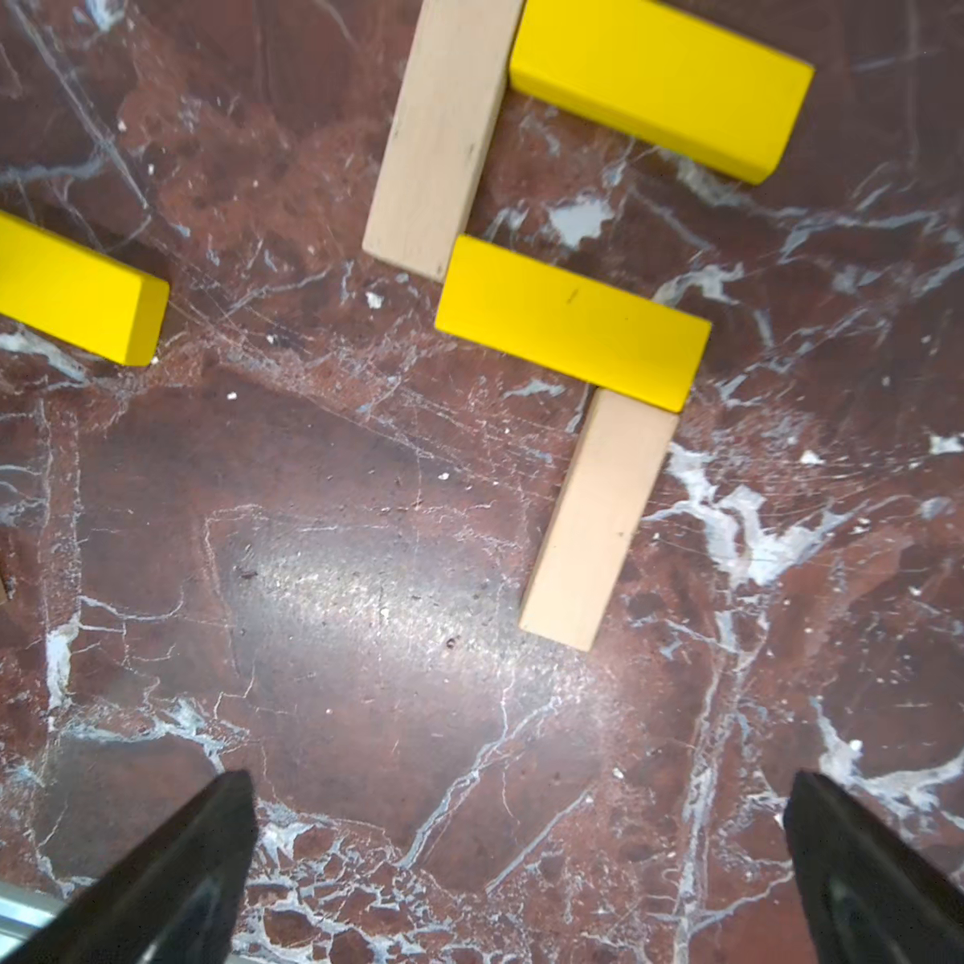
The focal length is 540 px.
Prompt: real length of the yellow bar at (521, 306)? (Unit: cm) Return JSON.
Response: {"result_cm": 8.9}

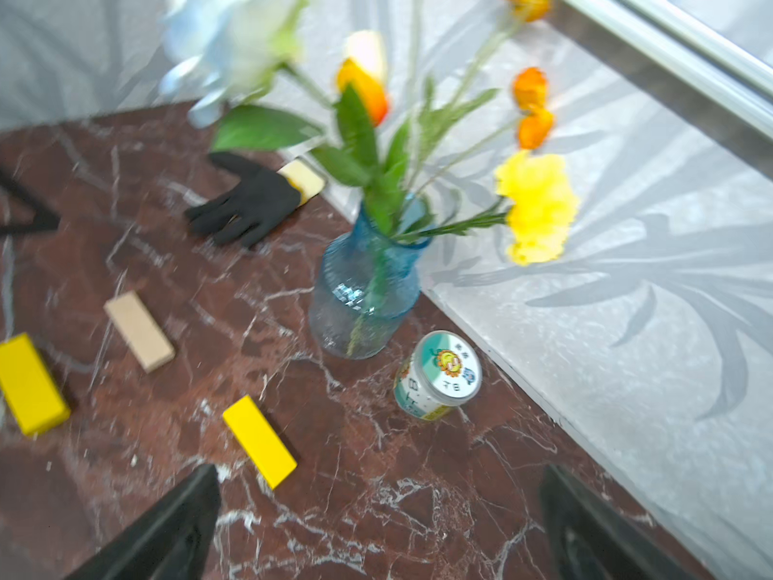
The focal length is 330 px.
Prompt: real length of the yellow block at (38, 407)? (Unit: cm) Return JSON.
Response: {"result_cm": 9.6}

